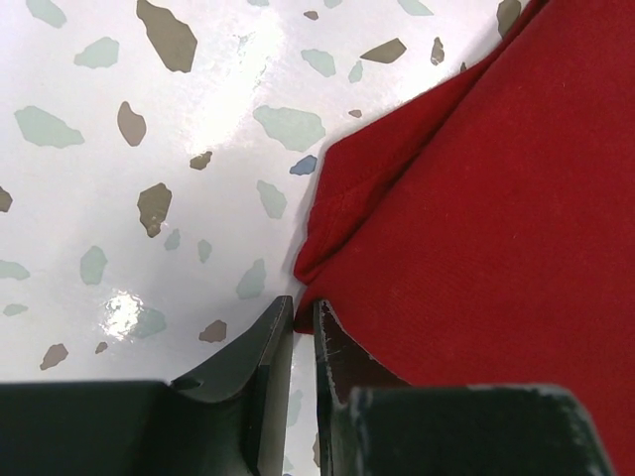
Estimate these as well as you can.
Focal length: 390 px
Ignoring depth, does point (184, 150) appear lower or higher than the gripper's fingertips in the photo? higher
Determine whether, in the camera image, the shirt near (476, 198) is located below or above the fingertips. above
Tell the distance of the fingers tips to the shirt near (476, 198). 8 cm
